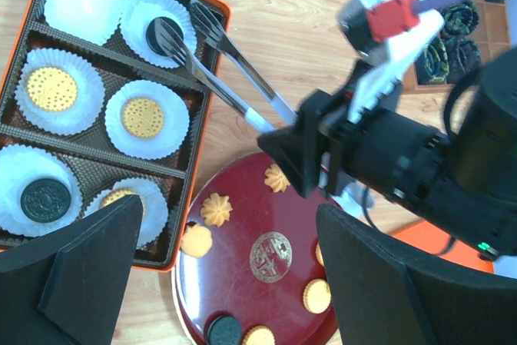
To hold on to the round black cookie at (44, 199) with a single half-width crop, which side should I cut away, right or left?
right
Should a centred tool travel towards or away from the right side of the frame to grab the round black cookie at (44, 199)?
away from
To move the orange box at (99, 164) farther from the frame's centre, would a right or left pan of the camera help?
right
